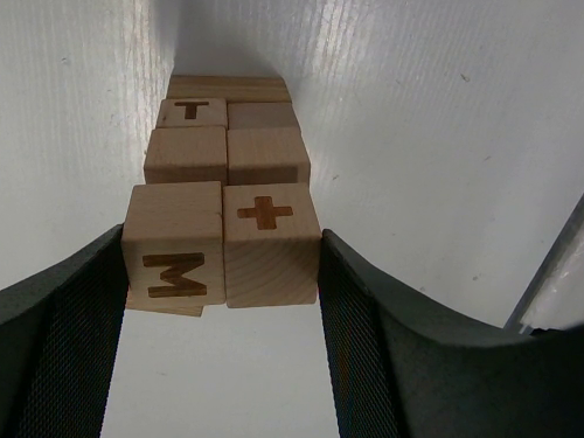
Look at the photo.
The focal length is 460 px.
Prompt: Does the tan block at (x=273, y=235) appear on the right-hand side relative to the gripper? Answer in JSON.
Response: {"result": true}

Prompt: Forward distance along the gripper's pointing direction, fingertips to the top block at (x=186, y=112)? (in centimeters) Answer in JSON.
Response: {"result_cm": 7}

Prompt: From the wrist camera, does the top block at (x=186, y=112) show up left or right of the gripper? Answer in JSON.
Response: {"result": "left"}

